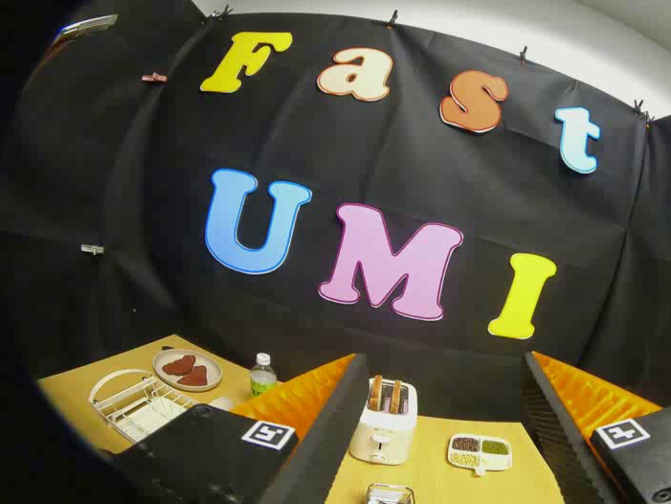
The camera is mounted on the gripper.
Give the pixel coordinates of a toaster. column 383, row 431
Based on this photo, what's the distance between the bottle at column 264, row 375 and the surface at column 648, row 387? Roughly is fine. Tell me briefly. I'd say 1.01 m.
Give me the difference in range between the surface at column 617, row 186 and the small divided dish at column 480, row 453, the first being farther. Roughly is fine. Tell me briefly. 0.18 m farther.
